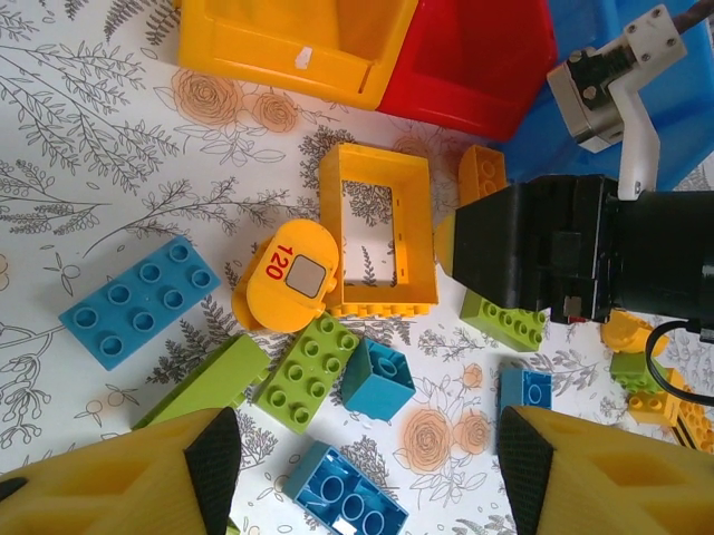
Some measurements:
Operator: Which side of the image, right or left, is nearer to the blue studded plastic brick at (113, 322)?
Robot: Left
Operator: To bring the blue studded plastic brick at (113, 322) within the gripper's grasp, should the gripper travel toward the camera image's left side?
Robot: Yes
